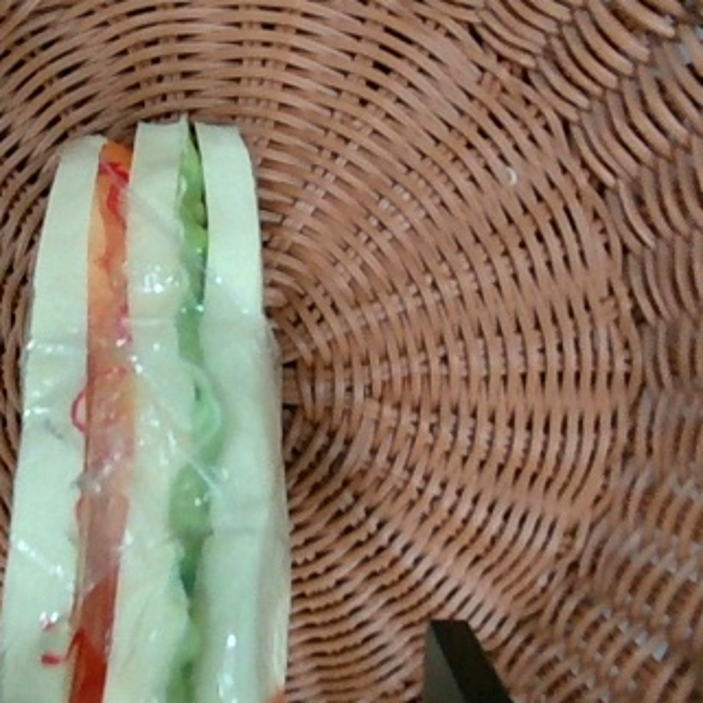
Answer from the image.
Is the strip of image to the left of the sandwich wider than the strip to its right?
no
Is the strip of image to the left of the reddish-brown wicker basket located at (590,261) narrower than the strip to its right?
no
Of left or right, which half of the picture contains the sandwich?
left
